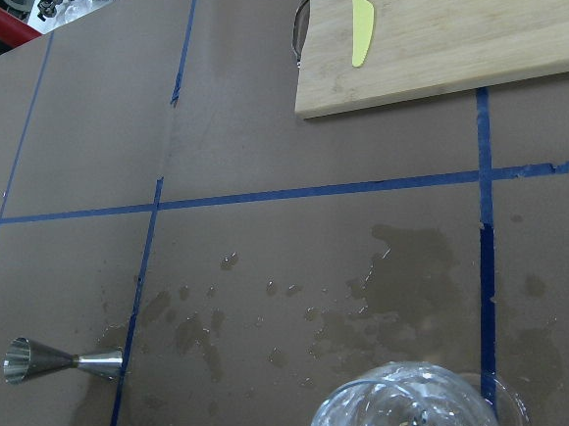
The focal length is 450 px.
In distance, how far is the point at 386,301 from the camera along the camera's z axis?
39.2 cm

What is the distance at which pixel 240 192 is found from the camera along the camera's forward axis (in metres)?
0.520

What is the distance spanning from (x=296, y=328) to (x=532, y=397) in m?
0.200

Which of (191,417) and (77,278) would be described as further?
(77,278)

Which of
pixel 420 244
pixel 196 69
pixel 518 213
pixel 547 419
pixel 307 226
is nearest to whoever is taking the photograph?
pixel 547 419

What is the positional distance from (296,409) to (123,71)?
58.3 cm

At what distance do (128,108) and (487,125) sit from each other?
0.519m

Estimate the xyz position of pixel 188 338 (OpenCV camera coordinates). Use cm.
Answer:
(-10.5, 13.8, 49.9)

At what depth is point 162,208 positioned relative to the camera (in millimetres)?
584

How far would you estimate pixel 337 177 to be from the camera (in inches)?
17.88

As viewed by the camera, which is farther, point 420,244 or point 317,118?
point 317,118

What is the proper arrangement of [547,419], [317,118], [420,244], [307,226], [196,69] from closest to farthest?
1. [547,419]
2. [420,244]
3. [307,226]
4. [317,118]
5. [196,69]

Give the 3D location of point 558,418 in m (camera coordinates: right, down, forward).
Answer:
(0.186, 0.140, 0.305)

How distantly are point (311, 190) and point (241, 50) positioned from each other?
238mm

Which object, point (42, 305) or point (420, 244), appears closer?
point (420, 244)

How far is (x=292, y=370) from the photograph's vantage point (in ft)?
1.384

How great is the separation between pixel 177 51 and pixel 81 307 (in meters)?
0.385

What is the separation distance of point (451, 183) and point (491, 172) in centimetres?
3.2

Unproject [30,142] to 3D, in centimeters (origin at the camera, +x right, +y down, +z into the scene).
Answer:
(-46.0, -12.8, 82.8)

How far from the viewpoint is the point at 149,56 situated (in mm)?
701

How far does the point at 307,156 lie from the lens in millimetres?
482

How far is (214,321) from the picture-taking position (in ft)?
1.597

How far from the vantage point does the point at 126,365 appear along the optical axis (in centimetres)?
53.9
